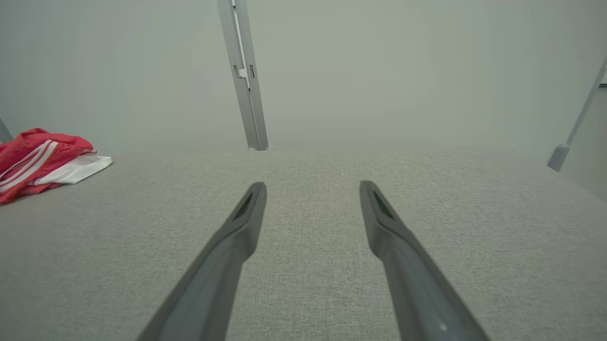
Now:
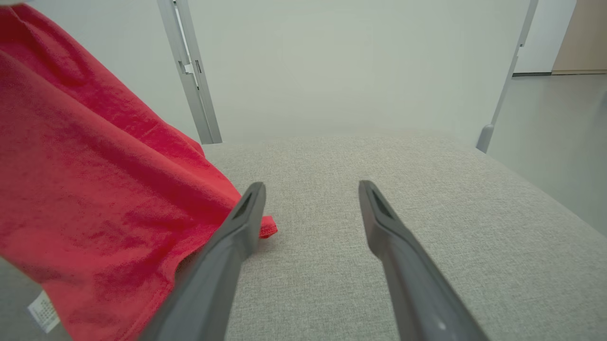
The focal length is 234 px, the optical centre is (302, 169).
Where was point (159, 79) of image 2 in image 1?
[214, 82]
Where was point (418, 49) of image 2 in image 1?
[488, 57]
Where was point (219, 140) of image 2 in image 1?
[265, 147]
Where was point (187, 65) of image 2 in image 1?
[241, 69]
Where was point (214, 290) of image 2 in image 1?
on the gripper
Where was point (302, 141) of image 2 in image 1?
[360, 155]
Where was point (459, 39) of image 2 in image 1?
[538, 46]
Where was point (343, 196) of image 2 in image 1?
[417, 226]
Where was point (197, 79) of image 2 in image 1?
[250, 83]
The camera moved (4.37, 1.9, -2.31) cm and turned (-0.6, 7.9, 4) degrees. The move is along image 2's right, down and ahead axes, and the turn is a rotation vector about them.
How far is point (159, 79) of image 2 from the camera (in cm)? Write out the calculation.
In image 1: (214, 82)
Lens distortion: small
With the camera's turn undone = (214, 82) rotated by (0.6, -7.9, -4) degrees = (168, 81)
Parallax in x = 168 - 159 = 9 px, too small to triangulate
Estimated depth ≈ 69.7 cm
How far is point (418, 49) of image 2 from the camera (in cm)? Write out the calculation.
In image 1: (488, 57)
Lens distortion: too large to triangulate
Estimated depth ≈ 69.7 cm
